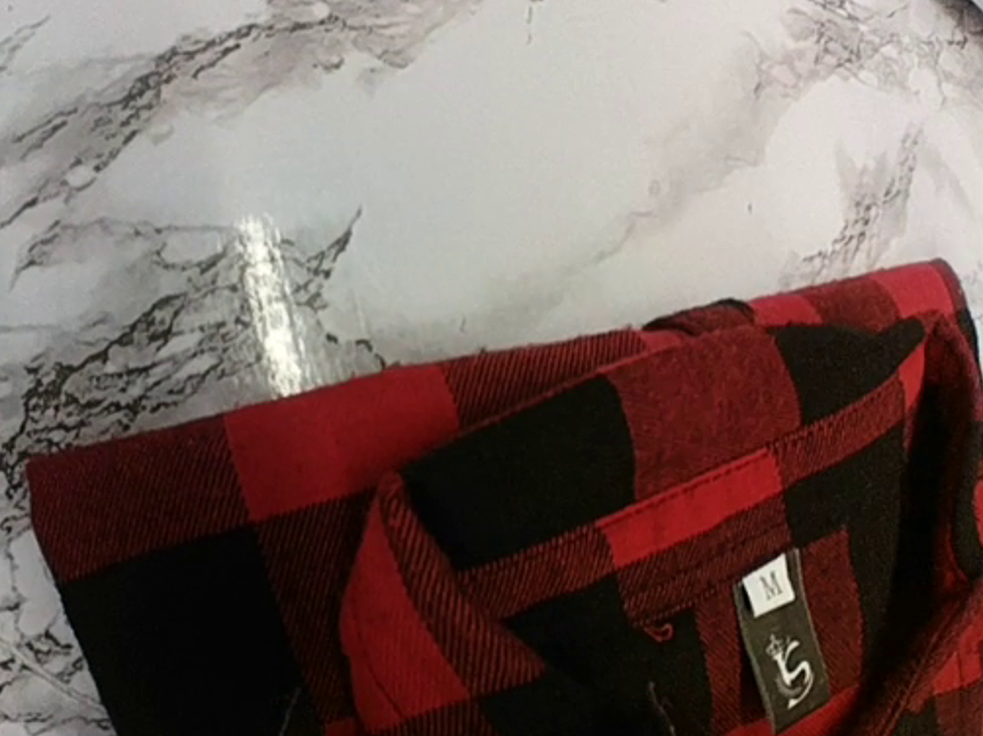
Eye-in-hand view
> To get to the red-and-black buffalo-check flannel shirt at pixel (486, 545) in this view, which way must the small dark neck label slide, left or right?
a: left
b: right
a
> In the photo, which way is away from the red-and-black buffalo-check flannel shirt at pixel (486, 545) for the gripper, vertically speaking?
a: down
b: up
a
